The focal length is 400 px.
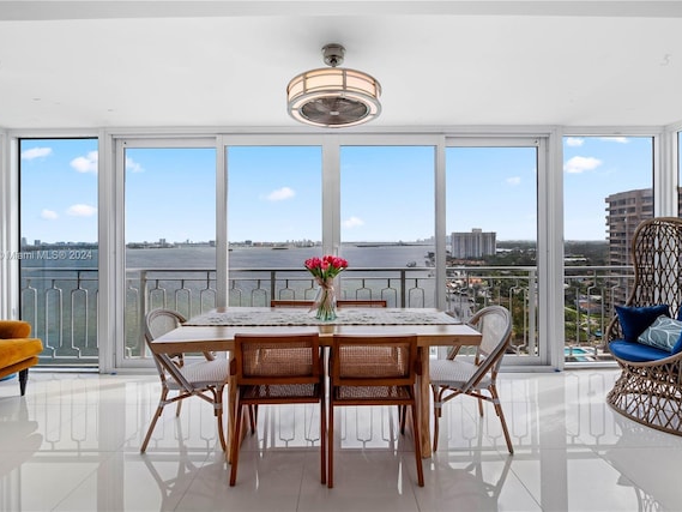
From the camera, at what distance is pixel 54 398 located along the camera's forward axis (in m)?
3.35

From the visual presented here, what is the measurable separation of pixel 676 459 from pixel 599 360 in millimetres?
2215

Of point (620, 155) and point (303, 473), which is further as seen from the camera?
point (620, 155)

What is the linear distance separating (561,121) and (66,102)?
179 inches

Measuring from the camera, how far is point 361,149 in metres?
4.14

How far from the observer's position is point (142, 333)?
442cm

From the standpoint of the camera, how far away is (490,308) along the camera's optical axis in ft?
9.37

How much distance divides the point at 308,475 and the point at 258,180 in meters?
2.87

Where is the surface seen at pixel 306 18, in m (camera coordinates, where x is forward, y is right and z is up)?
(2.22, -0.19, 1.30)

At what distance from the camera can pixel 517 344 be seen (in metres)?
4.51

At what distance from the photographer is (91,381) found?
3.79 meters

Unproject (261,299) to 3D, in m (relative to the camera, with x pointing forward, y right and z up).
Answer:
(4.71, -0.93, -0.50)

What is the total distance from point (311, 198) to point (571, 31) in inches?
98.4

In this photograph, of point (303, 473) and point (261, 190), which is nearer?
point (303, 473)

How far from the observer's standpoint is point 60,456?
94.8 inches

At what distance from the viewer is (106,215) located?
405 centimetres

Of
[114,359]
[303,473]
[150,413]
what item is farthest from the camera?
[114,359]

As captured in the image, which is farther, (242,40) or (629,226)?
(629,226)

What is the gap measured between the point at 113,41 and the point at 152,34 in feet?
0.93

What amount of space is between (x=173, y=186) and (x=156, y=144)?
17.9 inches

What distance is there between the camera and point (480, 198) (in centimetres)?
434

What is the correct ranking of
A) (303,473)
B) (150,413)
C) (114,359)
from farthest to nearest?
1. (114,359)
2. (150,413)
3. (303,473)

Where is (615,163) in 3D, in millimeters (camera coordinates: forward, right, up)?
(4417, 2924, 986)
